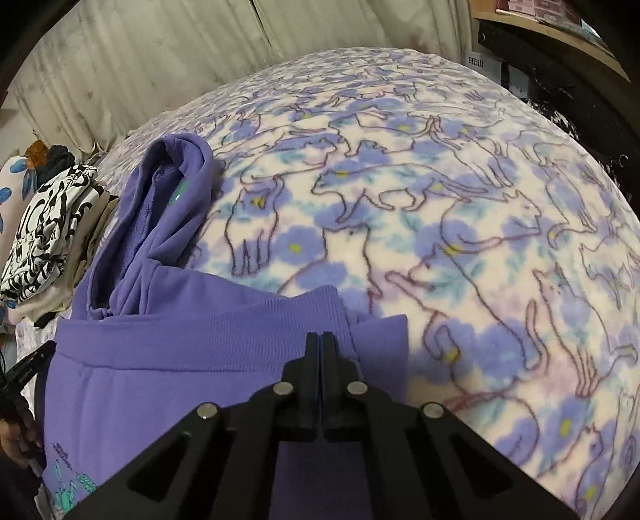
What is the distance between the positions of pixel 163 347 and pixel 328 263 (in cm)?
14.1

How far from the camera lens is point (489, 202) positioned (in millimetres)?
175

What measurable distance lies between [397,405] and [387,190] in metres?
0.19

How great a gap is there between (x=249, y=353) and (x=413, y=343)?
9.9cm

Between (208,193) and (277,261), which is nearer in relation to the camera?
(277,261)

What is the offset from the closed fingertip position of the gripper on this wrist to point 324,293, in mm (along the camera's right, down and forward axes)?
(1, -25, 24)

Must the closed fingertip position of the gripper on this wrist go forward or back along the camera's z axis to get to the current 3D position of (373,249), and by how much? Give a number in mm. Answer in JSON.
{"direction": "forward", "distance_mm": 52}

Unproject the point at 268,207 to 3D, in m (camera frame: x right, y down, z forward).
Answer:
(-0.052, -0.067, 0.231)

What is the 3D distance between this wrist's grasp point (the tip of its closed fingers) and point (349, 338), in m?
0.01

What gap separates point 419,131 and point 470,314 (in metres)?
0.24

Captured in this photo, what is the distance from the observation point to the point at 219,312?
6.24 inches

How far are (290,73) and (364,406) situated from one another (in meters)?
0.79

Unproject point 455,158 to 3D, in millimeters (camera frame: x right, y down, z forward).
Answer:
(145, -126, 214)

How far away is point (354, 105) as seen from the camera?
315 millimetres

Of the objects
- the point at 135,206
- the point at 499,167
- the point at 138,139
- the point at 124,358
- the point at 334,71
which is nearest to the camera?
the point at 124,358

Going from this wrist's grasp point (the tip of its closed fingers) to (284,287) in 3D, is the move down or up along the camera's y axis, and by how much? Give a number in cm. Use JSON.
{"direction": "up", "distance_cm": 2.7}

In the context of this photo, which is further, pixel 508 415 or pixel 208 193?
pixel 208 193

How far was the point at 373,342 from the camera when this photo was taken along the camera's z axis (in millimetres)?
129

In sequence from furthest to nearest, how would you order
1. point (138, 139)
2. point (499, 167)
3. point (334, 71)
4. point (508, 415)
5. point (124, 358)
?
point (138, 139) → point (334, 71) → point (499, 167) → point (124, 358) → point (508, 415)

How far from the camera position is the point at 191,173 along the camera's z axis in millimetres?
269

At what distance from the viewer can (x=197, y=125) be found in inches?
16.87

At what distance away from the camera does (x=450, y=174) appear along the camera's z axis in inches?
8.01

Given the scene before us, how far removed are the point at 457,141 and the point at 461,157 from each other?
1.41 inches

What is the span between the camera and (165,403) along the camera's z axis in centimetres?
12.2

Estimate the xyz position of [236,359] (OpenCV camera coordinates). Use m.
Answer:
(-0.052, 0.052, 0.137)

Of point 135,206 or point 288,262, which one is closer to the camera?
point 288,262

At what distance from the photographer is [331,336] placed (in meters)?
0.12
